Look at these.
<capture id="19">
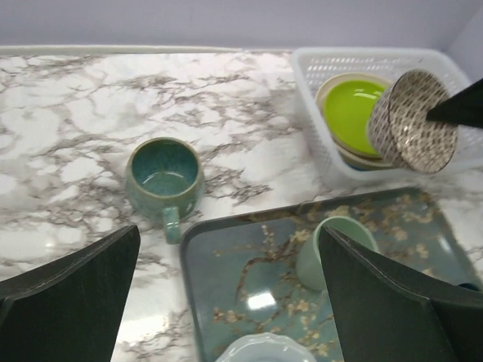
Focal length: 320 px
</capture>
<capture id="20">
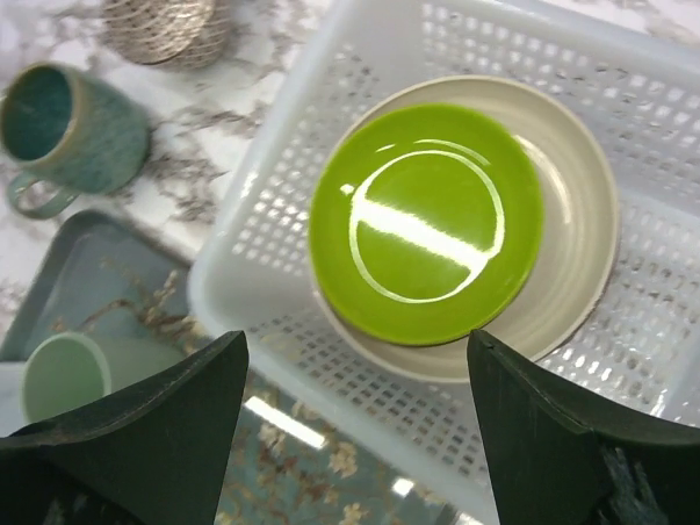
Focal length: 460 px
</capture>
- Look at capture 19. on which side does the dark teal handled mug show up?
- Left.
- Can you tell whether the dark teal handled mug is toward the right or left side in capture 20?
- Left.
